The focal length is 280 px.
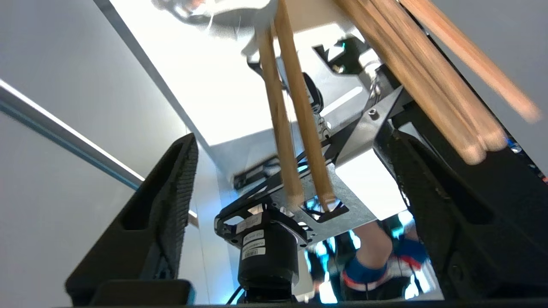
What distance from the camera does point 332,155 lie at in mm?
340

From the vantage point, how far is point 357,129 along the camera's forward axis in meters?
0.33

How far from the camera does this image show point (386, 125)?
31.4 cm

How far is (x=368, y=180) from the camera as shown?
34.1 cm

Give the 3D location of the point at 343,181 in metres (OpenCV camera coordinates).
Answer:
(0.089, 0.029, 0.346)

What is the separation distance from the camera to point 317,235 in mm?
421

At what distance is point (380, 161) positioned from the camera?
0.32 meters

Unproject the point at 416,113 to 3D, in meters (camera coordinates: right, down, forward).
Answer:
(0.153, -0.048, 0.289)

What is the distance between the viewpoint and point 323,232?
1.367ft

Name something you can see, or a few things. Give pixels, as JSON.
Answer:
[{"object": "chopsticks", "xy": [280, 129]}]

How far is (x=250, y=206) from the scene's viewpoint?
0.40 m
